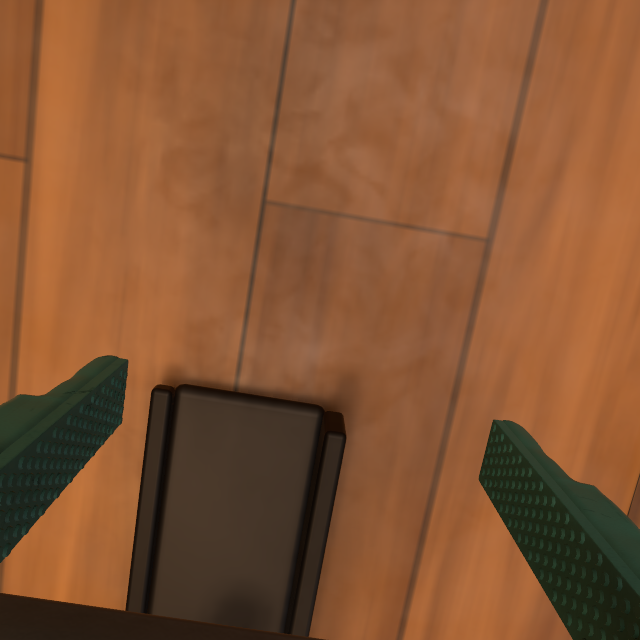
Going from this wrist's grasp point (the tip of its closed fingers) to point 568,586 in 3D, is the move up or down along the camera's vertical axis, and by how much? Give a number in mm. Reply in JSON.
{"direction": "down", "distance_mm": 28}

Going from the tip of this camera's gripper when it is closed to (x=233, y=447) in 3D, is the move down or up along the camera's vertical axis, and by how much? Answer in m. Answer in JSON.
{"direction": "down", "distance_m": 0.039}

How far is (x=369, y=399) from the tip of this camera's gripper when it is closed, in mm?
146

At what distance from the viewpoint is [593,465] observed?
0.357m

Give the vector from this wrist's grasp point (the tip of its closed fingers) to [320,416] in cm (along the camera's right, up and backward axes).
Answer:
(0.5, -2.0, -13.1)

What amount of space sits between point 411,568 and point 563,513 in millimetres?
249

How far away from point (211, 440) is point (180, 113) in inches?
7.25

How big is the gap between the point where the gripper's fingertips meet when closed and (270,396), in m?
0.143

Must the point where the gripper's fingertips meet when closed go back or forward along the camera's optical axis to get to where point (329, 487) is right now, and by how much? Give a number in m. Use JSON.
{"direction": "forward", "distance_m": 0.103}

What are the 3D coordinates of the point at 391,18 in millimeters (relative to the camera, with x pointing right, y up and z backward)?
(38, 159, -305)

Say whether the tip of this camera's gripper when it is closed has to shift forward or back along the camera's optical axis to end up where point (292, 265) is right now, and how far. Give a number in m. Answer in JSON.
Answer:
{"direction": "forward", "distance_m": 0.125}

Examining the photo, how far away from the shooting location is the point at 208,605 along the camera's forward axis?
35.9cm

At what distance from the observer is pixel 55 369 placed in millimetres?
340

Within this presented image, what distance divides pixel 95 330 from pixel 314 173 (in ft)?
0.509

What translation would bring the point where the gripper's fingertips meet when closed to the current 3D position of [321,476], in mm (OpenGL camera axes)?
(5, -48, -102)

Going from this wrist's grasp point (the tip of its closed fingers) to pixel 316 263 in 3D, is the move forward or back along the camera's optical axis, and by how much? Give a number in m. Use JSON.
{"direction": "forward", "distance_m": 0.125}

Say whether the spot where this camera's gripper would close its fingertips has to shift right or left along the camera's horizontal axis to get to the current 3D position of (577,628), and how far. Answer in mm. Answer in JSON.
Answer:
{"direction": "right", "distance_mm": 63}

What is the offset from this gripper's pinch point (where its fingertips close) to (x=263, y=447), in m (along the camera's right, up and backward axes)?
(-0.029, -0.039, -0.134)

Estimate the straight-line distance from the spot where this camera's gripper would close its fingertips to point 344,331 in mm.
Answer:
137

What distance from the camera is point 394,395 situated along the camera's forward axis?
0.346m
